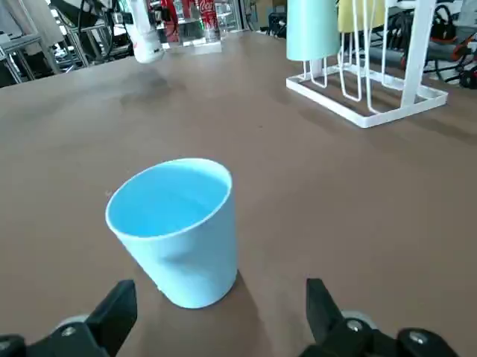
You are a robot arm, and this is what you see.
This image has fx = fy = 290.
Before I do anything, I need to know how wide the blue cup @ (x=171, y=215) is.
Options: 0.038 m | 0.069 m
0.069 m
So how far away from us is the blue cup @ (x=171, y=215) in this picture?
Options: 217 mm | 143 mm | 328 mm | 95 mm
217 mm
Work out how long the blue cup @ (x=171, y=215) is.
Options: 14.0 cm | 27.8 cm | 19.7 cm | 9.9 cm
9.9 cm
